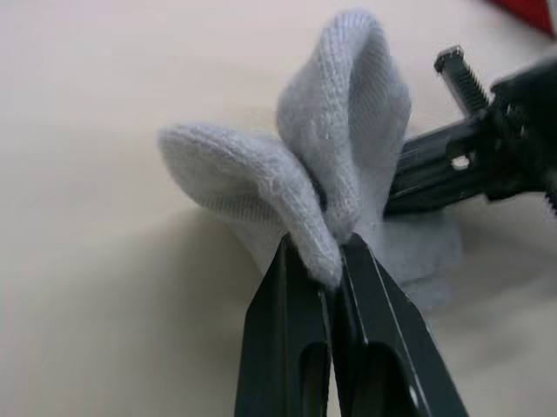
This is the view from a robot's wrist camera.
**Question:** Please report the distance between the lens and point <311, 172>. Tell me briefly.
**Answer:** I'd say 7.4 cm.

**Question:** Tell which is farther away: point <494, 104> or point <340, 28>. Tell me briefly.
**Answer:** I think point <494, 104>.

**Question:** I'm trying to tell which is farther from the camera, point <517, 156> or point <339, 246>. Tell me briefly.
**Answer:** I think point <517, 156>.

**Question:** Range to point <395, 224>? Tell me briefly.
**Answer:** Approximately 14.7 cm.

**Question:** What's the z-distance of point <392, 70> from the camera? Tell me briefly.
**Answer:** 9.1 cm, roughly.

